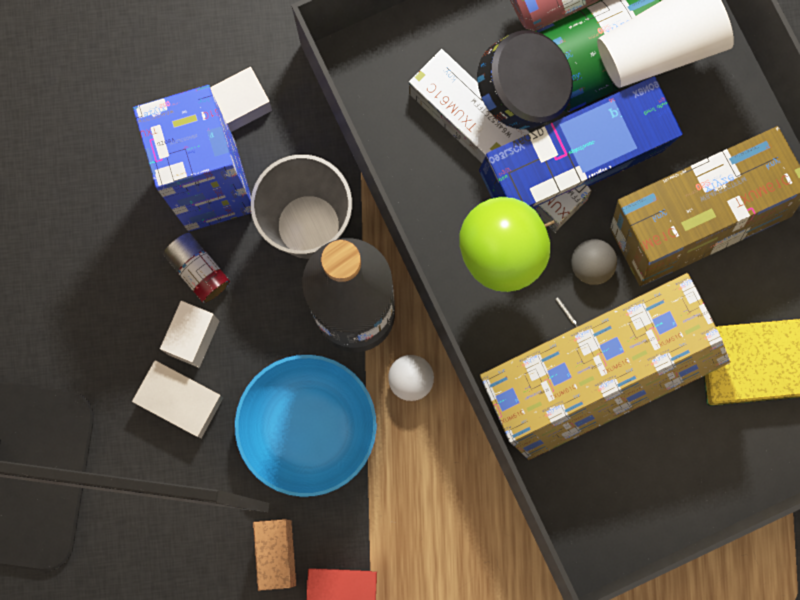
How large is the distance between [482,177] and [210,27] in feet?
1.009

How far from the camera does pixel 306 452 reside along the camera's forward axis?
1.539 m

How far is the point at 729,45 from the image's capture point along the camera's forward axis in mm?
1471

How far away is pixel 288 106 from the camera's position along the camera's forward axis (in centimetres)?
159.3

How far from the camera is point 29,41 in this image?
5.267 feet

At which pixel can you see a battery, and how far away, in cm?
(196,267), 153.7 cm

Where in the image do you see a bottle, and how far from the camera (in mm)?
(350, 294), 1329 mm

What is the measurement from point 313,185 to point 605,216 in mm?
282

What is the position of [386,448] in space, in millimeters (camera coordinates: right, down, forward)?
(-13, 140, 1542)

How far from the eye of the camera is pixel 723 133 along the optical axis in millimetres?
1580

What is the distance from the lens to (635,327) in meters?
1.448

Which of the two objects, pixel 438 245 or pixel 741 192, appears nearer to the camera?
pixel 741 192

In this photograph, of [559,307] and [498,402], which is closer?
[498,402]

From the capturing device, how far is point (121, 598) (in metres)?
1.525

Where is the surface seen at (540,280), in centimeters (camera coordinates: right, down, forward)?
(13.4, -1.9, 156.1)

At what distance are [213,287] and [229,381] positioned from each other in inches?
3.64

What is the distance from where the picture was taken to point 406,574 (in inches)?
60.04

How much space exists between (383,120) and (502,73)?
178 mm
